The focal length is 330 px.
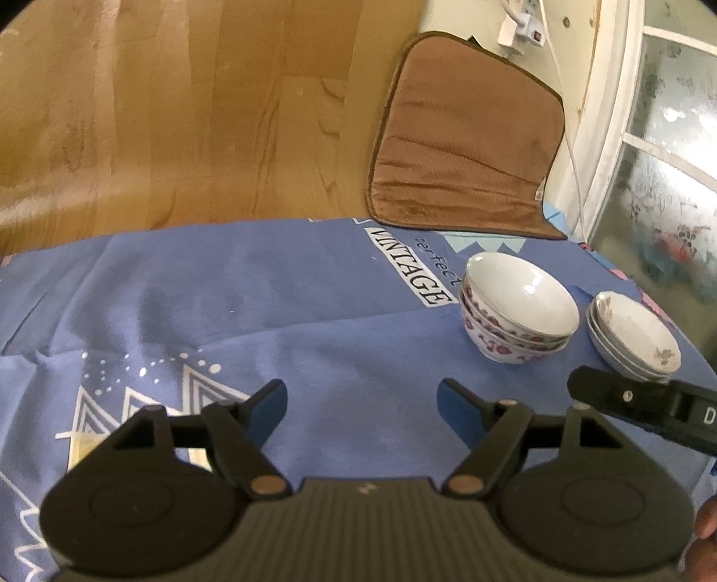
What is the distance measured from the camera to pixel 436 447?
172 mm

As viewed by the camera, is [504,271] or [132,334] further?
[504,271]

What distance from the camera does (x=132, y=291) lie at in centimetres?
23.9

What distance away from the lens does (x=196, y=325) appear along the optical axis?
222 mm

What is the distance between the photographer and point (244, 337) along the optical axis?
21.5cm

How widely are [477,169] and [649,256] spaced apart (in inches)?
15.97

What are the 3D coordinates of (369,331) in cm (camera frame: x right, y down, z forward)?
(0.2, 1.8, 23.7)

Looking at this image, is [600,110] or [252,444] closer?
[252,444]

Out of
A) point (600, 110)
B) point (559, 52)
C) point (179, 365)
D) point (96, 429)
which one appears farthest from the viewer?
point (600, 110)

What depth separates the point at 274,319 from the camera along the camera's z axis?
240mm

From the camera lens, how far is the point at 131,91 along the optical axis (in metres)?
0.280

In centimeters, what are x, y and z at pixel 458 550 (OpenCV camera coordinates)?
(1.4, 3.9, 4.1)

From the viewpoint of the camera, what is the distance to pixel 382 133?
0.435m

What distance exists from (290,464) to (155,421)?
3.74 inches

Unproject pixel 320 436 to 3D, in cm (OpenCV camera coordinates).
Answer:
(-2.5, 7.0, 16.9)

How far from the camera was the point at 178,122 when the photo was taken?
13.19 inches

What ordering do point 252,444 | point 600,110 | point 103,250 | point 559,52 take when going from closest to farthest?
point 252,444, point 103,250, point 559,52, point 600,110

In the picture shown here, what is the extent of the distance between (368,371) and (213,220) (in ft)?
1.028

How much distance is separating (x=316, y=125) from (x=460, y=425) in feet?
1.404

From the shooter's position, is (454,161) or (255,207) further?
(454,161)

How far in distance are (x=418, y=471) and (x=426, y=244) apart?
273 millimetres

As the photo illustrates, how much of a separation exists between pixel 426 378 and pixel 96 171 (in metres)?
0.489

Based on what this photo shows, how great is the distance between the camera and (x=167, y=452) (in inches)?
2.44
